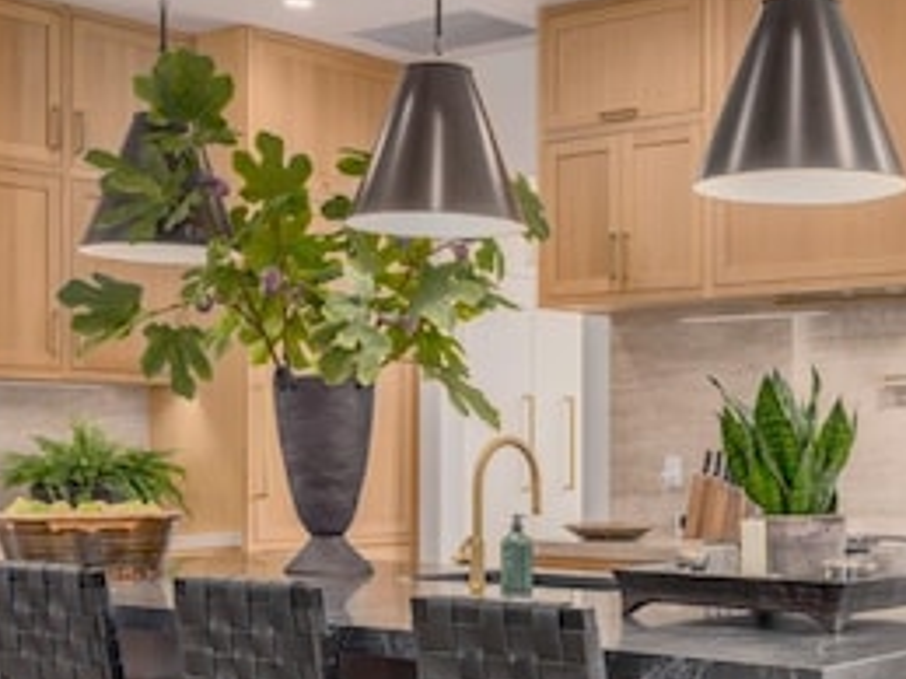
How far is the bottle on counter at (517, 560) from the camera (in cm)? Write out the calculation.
Edge pixels: (518, 512), (518, 597)
Actual size ≈ 16.9 cm
Size in the image = 597 - 512 = 85 px
Focal length ≈ 1730 px
Distance from the camera = focal length × actual size / size in the image = 1730 × 16.9 / 85 = 344.0 cm
